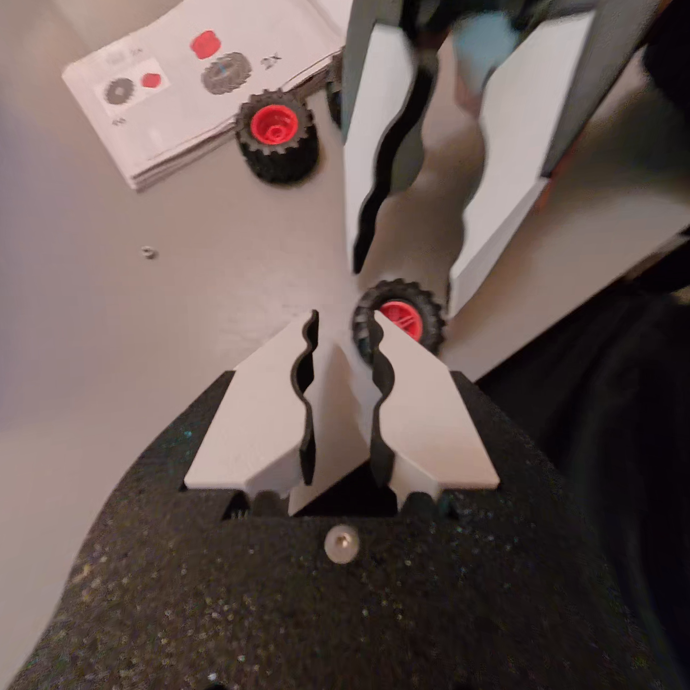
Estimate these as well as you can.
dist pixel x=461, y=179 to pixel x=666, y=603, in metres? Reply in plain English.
Pixel x=461, y=179 and pixel x=666, y=603 sit about 0.267 m from each other.

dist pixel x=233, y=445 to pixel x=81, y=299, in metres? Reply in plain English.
Pixel x=233, y=445 and pixel x=81, y=299 sit about 0.205 m from each other.

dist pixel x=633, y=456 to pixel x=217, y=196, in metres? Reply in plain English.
Pixel x=633, y=456 and pixel x=217, y=196 sit about 0.319 m from each other.

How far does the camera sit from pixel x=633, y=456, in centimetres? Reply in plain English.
The estimated depth of pixel x=633, y=456 from the camera is 17.3 cm.

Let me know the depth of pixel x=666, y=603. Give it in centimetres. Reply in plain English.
In camera coordinates, pixel x=666, y=603 has a depth of 14.3 cm.

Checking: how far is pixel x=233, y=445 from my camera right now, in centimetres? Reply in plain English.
Along the camera's viewing axis, pixel x=233, y=445 is 7.1 cm out.

